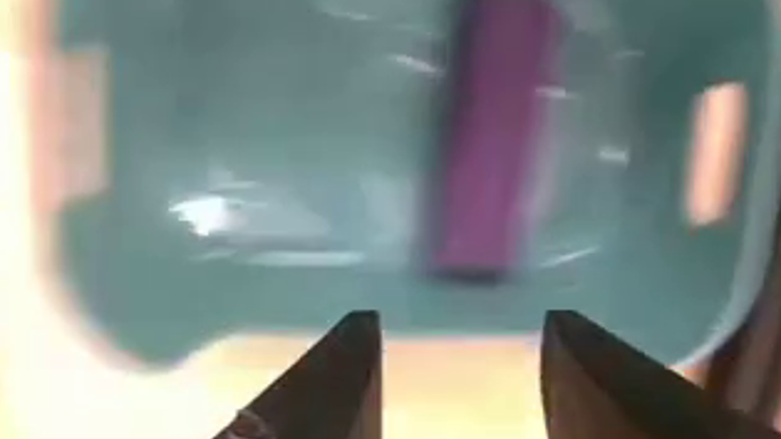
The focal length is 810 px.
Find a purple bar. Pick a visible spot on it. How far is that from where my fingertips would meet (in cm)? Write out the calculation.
Where the fingertips would meet: at (480, 354), depth ≈ 10.9 cm
Purple bar: at (514, 21), depth ≈ 20.7 cm
Forward = object depth − fingertip depth = 20.7 − 10.9 = 9.8 cm
Right of the fingertips ≈ 1.8 cm
Down from the fingertips ≈ -6.9 cm
Distance = √(forward² + right² + down²) = √(9.8² + 1.8² + (-6.9)²) = 12.1 cm
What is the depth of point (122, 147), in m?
0.21
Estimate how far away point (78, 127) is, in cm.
21.2
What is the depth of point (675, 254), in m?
0.21
